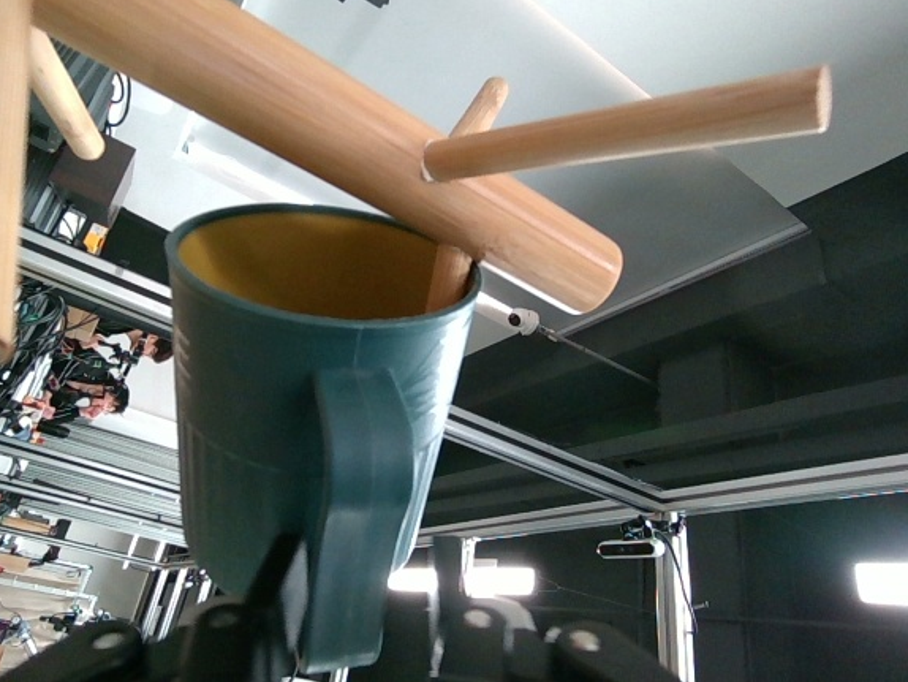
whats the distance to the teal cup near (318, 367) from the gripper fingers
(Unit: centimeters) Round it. 7 cm
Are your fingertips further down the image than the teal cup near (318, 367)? yes
